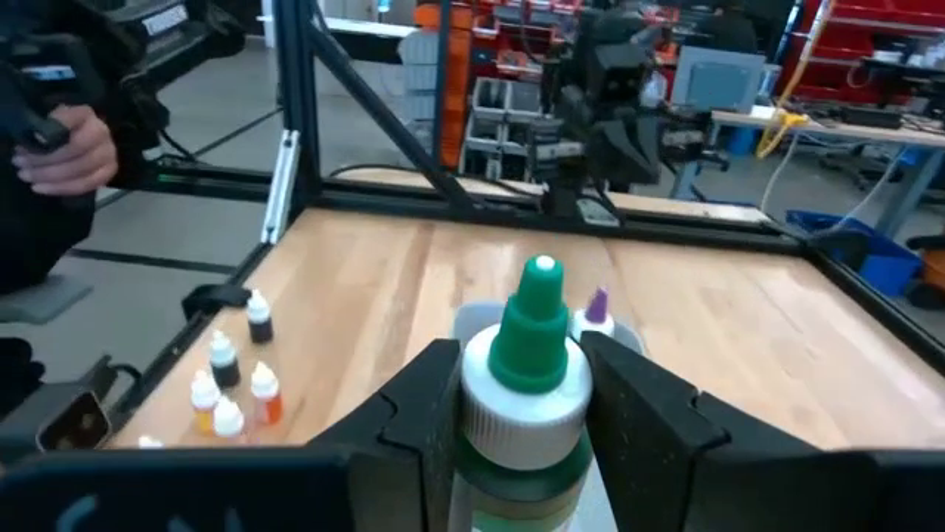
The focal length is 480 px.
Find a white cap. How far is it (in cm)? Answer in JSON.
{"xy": [482, 387], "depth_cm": 8.9}
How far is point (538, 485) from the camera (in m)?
0.092
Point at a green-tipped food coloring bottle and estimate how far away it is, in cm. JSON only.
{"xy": [529, 348], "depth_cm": 8.6}
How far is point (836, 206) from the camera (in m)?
3.226
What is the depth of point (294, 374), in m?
0.396
